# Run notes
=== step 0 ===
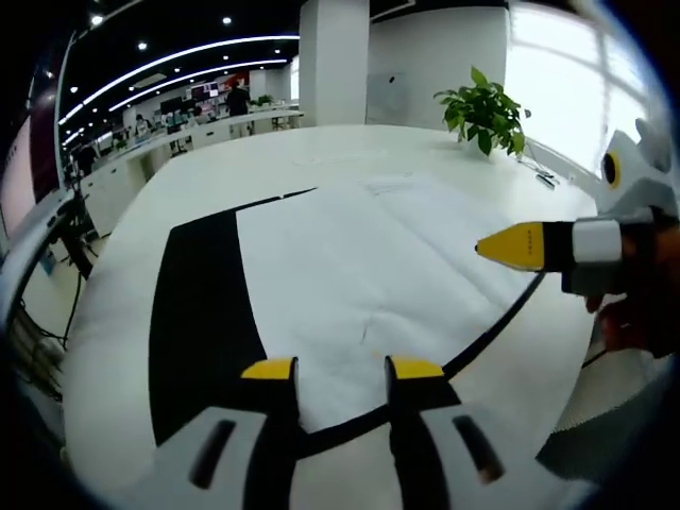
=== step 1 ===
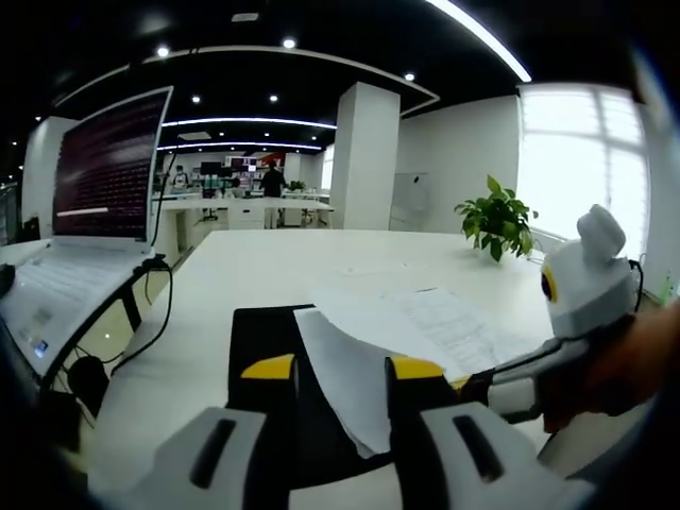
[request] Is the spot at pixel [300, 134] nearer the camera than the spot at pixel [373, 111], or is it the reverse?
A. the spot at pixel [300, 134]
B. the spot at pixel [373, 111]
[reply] B.
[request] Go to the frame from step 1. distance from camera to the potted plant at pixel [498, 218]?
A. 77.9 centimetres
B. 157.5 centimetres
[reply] A.
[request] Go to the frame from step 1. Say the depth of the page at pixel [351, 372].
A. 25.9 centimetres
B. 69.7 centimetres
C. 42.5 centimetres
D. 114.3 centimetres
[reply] A.
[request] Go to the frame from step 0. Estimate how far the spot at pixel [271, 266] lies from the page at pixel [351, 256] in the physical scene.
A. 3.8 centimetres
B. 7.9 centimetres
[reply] B.
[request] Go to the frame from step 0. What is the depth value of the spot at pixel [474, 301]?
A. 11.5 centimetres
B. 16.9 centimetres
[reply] B.
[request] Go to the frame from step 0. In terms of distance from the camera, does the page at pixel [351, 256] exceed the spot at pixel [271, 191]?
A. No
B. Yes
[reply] A.
